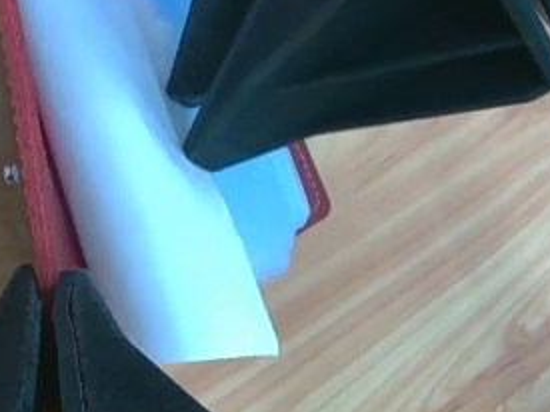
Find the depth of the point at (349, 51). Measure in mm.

Looking through the camera, the point at (349, 51) is about 180 millimetres away.

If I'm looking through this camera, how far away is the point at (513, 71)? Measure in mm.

The point at (513, 71) appears at a camera distance of 187 millimetres.

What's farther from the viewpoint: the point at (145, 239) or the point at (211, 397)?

Depth comparison of the point at (145, 239) and the point at (211, 397): the farther is the point at (211, 397).

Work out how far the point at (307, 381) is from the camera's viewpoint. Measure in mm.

Relative to the camera, the point at (307, 381) sits at a depth of 261 millimetres.

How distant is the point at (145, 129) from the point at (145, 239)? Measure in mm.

A string stretched from the point at (145, 239) to the point at (145, 129) would measure 26 millimetres.

